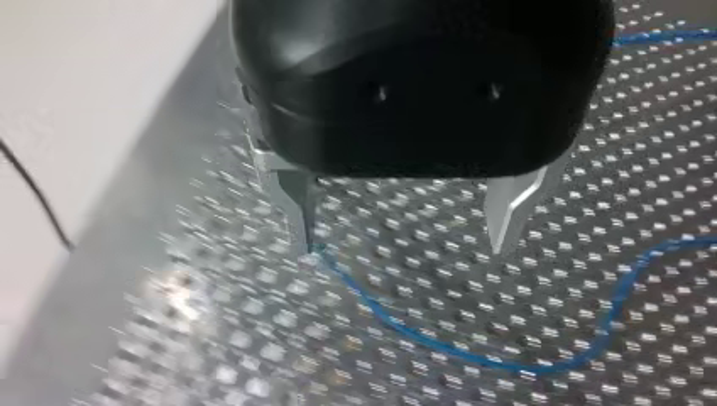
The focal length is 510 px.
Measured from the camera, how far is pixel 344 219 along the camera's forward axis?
330 mm

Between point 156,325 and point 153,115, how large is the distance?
0.141 meters

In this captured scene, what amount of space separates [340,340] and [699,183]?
28.0 centimetres

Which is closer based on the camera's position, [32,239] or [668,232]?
[32,239]

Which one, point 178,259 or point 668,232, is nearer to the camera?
point 178,259

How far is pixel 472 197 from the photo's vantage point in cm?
34.4

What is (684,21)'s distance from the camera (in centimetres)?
43.3

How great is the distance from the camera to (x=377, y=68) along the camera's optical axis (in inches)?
2.89

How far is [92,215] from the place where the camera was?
0.315 m

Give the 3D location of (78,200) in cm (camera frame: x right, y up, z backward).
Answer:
(-17.6, 1.1, -31.8)

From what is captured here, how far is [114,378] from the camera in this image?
28.1 cm

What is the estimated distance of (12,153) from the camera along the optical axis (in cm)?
32.5

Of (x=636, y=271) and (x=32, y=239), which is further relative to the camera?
(x=636, y=271)

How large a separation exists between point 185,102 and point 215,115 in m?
0.023

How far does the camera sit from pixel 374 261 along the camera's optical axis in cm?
32.1

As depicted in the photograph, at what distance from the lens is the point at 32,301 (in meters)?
0.292

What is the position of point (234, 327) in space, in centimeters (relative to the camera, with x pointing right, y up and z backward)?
(-7.5, -6.3, -29.7)

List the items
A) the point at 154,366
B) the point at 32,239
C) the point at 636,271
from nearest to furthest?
the point at 154,366 < the point at 32,239 < the point at 636,271

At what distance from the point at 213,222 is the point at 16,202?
11.9 cm

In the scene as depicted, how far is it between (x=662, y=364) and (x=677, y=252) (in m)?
0.078

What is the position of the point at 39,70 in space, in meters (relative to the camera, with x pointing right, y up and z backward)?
(-0.221, 0.101, -0.351)

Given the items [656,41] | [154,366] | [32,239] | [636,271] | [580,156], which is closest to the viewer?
[154,366]

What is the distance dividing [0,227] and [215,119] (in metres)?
0.143
